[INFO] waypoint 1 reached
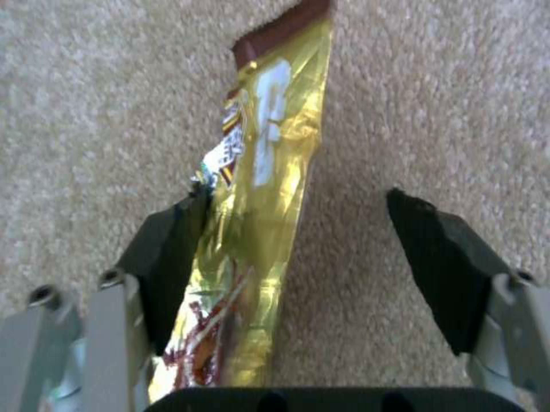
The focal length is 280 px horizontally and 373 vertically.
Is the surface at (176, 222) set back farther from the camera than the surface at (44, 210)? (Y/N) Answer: N
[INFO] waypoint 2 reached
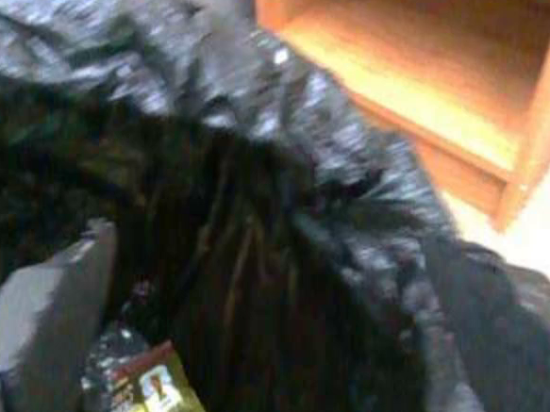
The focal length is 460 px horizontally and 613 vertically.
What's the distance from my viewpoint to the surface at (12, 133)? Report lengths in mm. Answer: 189 millimetres
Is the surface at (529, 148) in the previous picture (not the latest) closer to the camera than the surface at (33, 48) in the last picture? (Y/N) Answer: Y
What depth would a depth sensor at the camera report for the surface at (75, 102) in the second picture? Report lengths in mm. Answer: 187 millimetres
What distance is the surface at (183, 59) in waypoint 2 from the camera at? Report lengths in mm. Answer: 196 millimetres
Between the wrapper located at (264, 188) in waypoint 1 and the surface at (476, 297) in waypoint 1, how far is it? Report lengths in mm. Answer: 80 millimetres
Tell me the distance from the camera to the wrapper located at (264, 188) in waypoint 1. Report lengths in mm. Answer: 123 millimetres
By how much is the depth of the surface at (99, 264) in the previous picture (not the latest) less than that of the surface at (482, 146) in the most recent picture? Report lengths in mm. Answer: 426 millimetres
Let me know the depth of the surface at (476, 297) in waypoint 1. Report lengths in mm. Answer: 80 millimetres
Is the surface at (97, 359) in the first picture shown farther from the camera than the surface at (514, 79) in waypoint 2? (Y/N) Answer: N
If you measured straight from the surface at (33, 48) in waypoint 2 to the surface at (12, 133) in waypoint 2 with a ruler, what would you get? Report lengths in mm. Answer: 29 millimetres
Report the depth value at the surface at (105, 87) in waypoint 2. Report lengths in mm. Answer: 189 millimetres
